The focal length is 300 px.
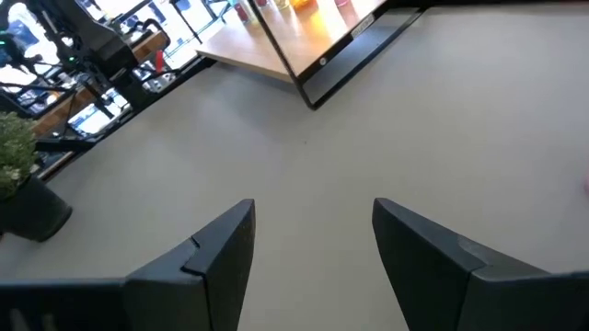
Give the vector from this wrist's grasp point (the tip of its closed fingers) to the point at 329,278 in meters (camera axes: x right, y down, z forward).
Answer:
(0.008, 0.048, 0.076)

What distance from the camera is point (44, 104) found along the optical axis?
1172 mm

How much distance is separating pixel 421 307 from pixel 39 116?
139.6 cm

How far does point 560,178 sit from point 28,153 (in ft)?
1.653

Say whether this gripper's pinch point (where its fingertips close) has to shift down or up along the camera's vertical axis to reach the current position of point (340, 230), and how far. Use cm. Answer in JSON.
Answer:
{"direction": "down", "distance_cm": 2.3}

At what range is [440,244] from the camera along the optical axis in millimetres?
74

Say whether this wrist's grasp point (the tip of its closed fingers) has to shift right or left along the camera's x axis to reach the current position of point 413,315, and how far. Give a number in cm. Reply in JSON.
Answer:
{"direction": "right", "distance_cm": 2.1}

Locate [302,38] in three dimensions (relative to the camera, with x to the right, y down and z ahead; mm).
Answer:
(4, -145, 344)

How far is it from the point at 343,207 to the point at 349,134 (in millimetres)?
75

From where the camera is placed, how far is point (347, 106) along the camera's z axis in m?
0.293

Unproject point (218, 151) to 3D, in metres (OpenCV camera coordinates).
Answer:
(-0.092, -0.018, 0.354)

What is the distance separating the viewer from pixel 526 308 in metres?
0.048

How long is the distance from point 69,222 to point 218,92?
271mm

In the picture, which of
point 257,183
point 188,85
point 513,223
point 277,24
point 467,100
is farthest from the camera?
point 188,85

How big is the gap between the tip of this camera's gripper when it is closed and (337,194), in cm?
11.9

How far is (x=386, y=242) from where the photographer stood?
98 millimetres

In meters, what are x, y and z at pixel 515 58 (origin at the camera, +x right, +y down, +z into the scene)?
(0.162, -0.082, 0.227)

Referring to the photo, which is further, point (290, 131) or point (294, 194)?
point (290, 131)

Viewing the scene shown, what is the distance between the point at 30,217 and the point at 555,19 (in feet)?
1.876

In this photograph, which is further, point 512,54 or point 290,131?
point 290,131

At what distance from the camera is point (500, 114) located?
0.202m

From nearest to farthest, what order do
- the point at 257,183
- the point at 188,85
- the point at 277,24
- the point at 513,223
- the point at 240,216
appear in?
the point at 240,216 → the point at 513,223 → the point at 257,183 → the point at 277,24 → the point at 188,85

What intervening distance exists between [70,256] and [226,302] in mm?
374

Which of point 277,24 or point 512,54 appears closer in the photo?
point 512,54

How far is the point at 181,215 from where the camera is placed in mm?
305

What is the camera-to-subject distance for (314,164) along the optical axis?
261mm

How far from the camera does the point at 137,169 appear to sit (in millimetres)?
416
